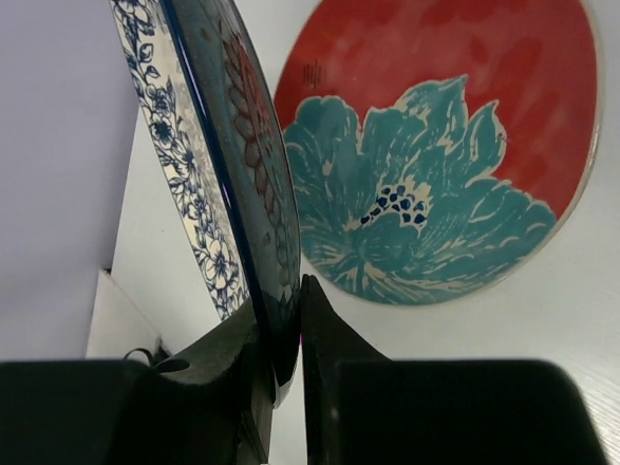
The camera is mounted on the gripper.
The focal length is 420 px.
[request] quick q: the surface at (530, 204) under 16 inches from the cam?
[reply] yep
[request] distance from camera to the teal flower at (440, 132)? I need it in inches. Spell it out. (Use N/A if it's out of view.)
[reply] nine inches
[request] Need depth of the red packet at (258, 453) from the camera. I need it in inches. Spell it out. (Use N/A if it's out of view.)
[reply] N/A
[request] Find the distance between the surface at (45, 111) and the camera. I need it in inches. Spell it out.
[reply] nineteen inches
